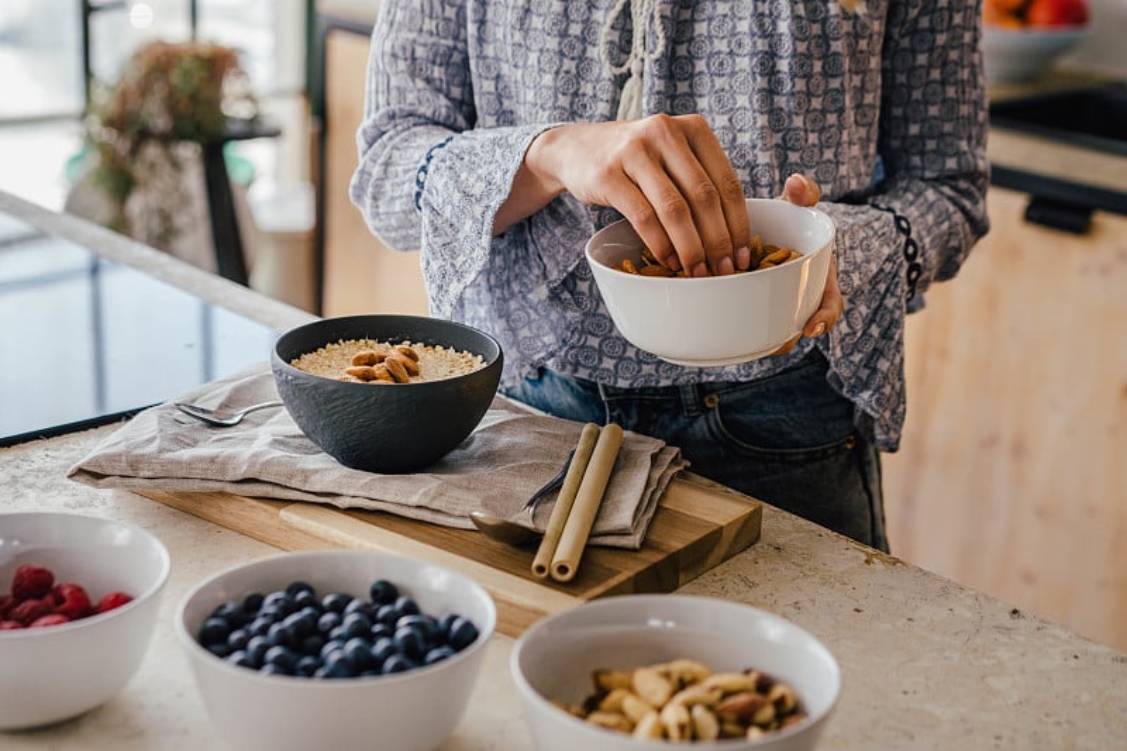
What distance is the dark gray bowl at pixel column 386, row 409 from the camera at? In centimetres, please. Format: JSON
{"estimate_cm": 121.1}

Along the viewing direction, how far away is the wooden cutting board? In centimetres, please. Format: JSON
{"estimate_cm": 116.0}

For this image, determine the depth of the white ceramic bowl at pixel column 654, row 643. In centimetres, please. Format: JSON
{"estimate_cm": 101.7}

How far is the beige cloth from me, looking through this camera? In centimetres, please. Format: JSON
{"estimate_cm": 122.4}

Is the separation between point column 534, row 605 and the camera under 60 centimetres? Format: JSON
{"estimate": false}

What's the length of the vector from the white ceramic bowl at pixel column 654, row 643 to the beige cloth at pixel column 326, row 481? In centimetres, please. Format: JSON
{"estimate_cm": 28.7}

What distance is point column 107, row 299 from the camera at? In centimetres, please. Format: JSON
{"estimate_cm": 163.8}

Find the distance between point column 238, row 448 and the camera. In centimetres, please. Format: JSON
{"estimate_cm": 126.1}

